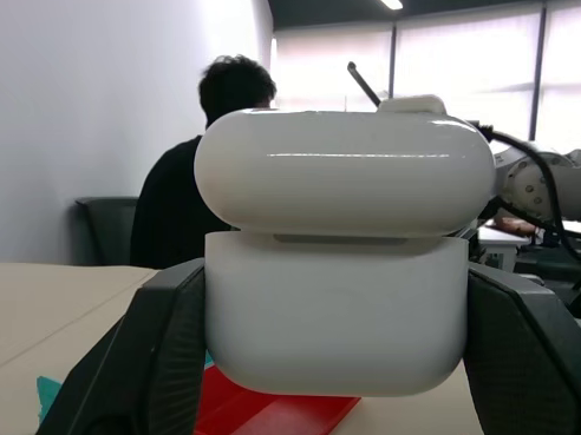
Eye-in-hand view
**Question:** Has point (243, 204) got more than 34 millimeters of space between it and the camera?
Options: Yes | No
**Answer:** Yes

**Question:** how far is it point (243, 204) to point (319, 360)
Options: 211 millimeters | 31 millimeters | 59 millimeters | 112 millimeters
**Answer:** 31 millimeters

**Question:** I want to know how far point (457, 287) is from point (428, 215).
Options: 17 millimeters | 29 millimeters
**Answer:** 17 millimeters

**Question:** What's the range from the camera to point (457, 287)?
Options: 40 millimeters | 19 millimeters | 85 millimeters | 180 millimeters
**Answer:** 85 millimeters

**Question:** Tell me the distance between the camera and point (285, 340).
Options: 49 millimeters | 145 millimeters | 84 millimeters | 250 millimeters
**Answer:** 84 millimeters

